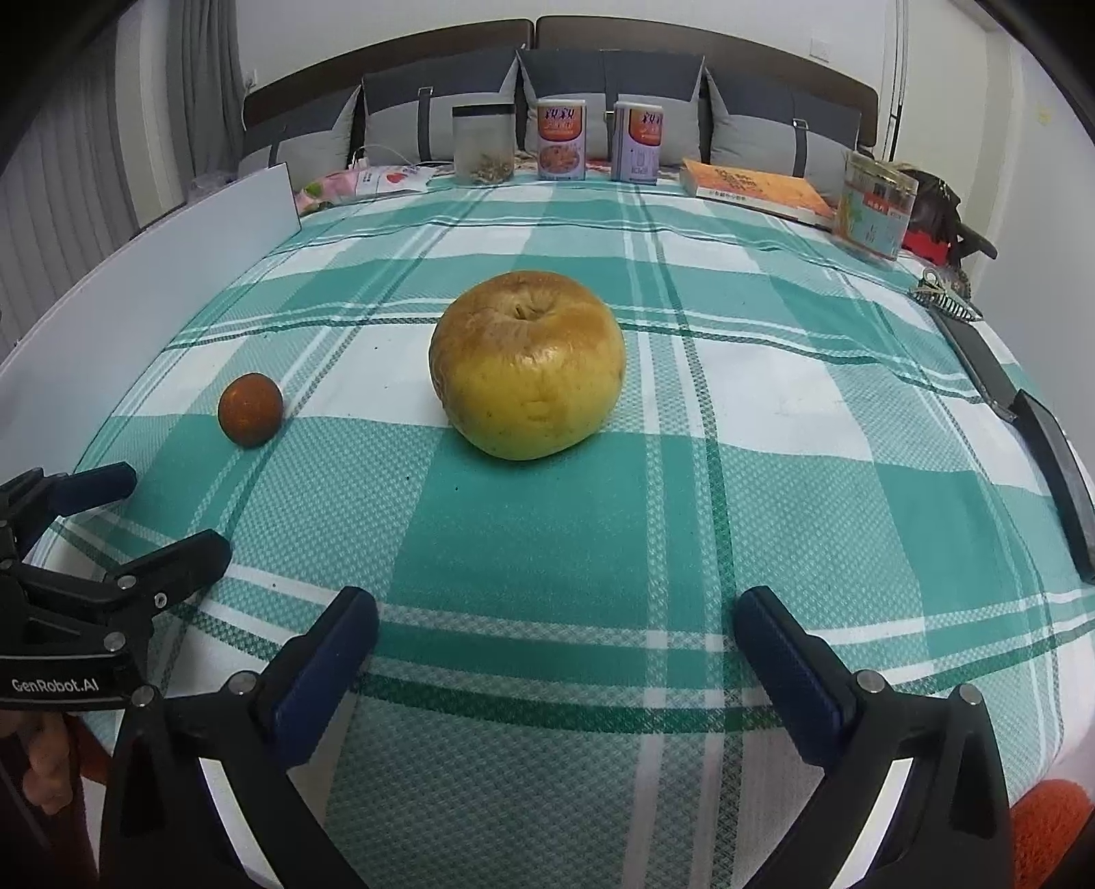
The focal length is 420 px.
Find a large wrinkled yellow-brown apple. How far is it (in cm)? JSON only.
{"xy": [527, 364], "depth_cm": 10.8}
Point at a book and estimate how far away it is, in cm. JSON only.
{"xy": [757, 189], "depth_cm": 41.3}
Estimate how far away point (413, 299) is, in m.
0.23
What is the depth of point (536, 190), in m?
0.41
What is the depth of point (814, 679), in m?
0.06
